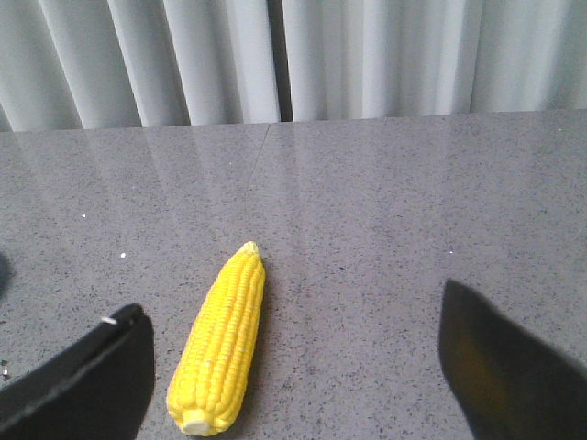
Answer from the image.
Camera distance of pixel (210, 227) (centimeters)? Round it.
51 cm.

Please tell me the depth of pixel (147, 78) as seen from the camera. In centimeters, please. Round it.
74 cm.

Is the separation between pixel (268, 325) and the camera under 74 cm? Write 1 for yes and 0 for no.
1

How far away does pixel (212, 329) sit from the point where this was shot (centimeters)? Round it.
32 cm.

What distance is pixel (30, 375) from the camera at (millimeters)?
82 mm.

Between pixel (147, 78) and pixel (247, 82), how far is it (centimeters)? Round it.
16 cm.

